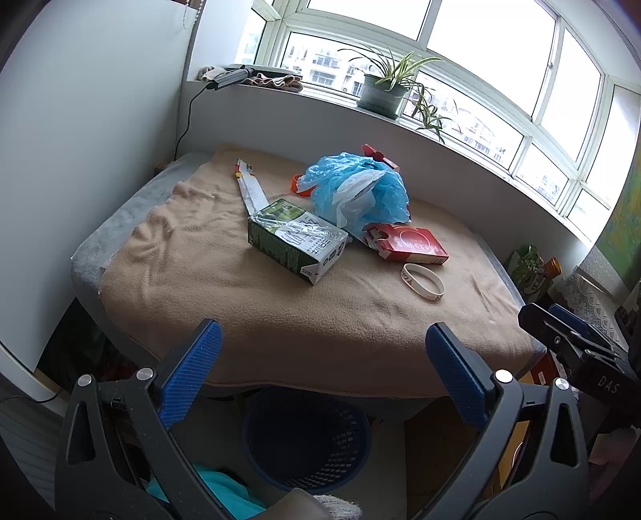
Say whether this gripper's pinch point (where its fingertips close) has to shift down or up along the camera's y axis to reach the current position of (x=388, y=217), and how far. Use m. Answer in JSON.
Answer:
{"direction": "up", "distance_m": 0.089}

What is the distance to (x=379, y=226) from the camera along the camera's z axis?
37.8cm

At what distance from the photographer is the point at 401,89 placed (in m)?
0.603

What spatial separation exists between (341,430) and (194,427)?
0.493m

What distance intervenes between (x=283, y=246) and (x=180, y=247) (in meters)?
0.133

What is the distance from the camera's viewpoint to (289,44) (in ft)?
2.970

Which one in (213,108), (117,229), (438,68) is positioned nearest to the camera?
(117,229)

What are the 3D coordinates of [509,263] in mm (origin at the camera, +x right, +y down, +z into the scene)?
(672, 33, 694)

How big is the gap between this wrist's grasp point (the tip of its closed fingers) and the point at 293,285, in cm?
14.4

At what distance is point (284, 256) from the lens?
276 millimetres

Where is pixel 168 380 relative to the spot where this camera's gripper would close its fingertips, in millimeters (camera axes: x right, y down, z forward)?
(-50, 7, -69)

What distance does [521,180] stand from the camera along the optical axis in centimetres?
124.0

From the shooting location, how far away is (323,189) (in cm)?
30.8

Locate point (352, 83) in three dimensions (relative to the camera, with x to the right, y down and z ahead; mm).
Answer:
(164, -875, 1046)

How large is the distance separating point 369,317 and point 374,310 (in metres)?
0.013

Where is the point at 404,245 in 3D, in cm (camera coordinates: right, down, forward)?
(12.6, -1.4, 35.8)

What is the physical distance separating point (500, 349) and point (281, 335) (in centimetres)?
32.2

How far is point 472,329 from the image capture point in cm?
29.4

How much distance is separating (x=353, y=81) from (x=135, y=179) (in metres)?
1.119

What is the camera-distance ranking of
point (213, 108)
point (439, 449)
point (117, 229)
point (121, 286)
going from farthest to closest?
point (439, 449), point (213, 108), point (117, 229), point (121, 286)

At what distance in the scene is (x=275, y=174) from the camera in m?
0.487

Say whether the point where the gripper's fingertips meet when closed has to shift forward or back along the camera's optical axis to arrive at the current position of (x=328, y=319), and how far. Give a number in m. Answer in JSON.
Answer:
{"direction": "forward", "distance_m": 0.120}

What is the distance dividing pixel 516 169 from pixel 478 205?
112.5cm

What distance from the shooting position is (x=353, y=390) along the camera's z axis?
10.89 inches

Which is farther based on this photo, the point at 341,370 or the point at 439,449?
the point at 439,449

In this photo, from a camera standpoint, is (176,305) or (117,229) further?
(117,229)

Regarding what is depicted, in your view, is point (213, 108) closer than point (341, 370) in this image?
No
